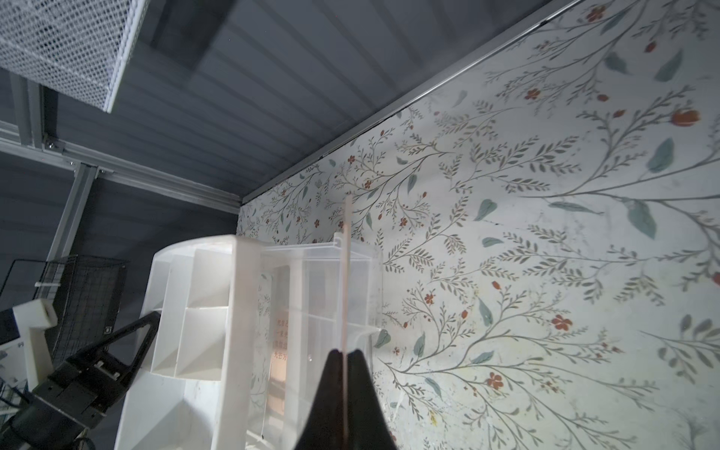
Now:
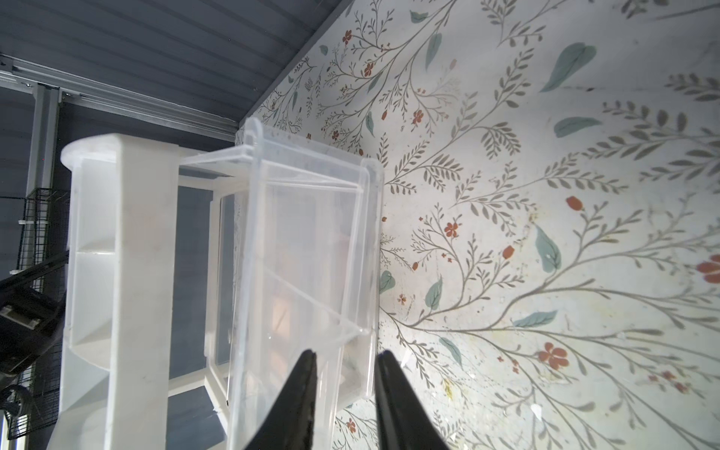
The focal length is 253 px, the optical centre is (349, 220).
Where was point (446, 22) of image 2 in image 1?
[419, 169]
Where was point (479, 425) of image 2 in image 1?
[456, 441]
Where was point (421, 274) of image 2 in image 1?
[410, 331]
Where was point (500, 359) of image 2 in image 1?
[465, 388]
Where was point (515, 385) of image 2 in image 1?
[475, 405]
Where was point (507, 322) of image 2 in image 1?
[467, 361]
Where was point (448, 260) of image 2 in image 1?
[428, 320]
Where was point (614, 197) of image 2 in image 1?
[513, 283]
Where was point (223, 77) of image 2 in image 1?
[243, 167]
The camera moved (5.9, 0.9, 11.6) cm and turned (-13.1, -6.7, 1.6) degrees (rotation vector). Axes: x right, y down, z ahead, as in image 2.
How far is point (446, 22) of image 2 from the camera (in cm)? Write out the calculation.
Same point in image 1: (419, 169)
Lens distortion: small, but non-square pixels can throw off triangulation
Depth by eye ≈ 23.9 cm
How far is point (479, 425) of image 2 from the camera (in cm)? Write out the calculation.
Same point in image 1: (456, 441)
Lens distortion: small, but non-square pixels can throw off triangulation
Depth by eye ≈ 20.4 cm
